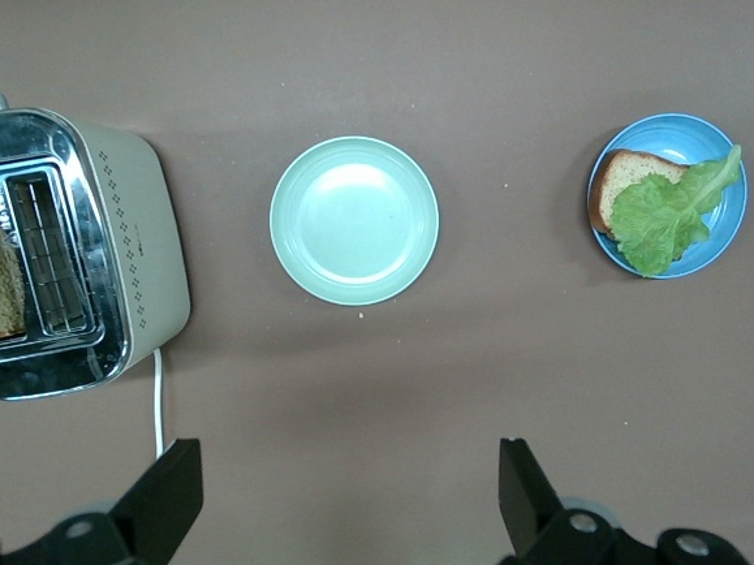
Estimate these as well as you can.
In a left-right flipped copy of this image, is the gripper to the left or right of the toaster? Left.
If a crop mistakenly cut the toaster out of the photo, which half was removed, right or left? Left.
